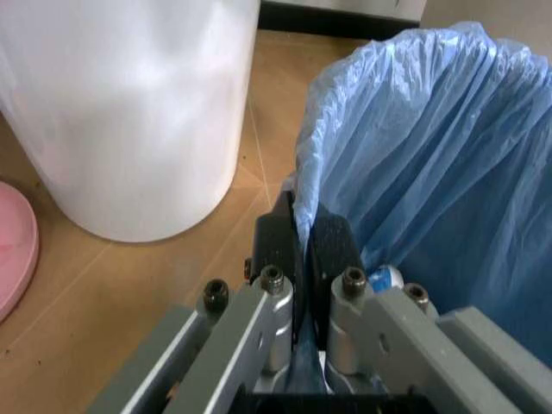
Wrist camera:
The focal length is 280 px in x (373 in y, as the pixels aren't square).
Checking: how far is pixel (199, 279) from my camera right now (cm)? 45.4 cm
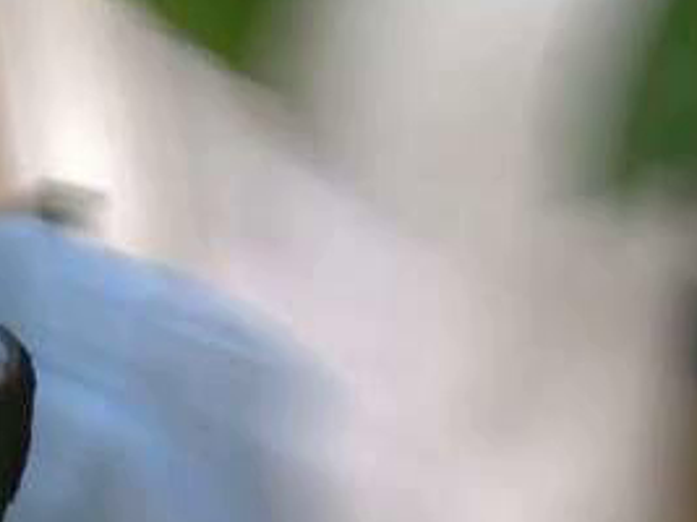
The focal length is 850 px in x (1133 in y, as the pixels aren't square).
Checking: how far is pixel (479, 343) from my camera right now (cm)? 46.0 cm
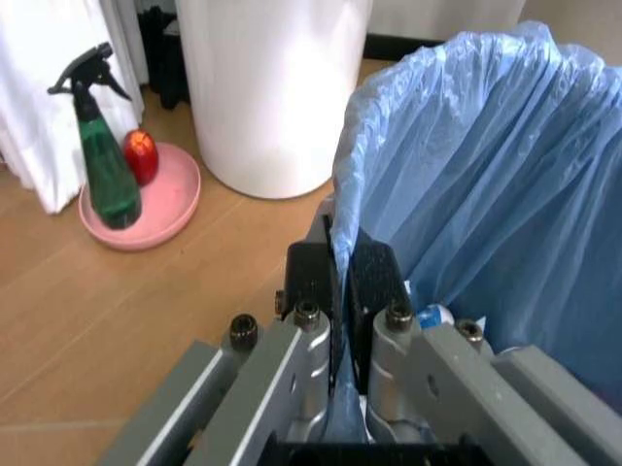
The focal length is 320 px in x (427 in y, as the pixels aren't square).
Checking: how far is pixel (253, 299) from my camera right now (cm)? 53.8 cm
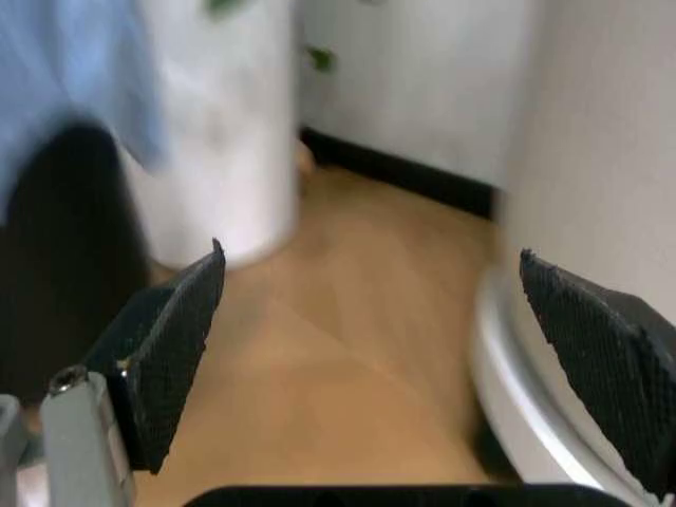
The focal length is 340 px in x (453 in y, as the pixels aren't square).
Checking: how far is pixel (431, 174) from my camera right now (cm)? 82.7 cm
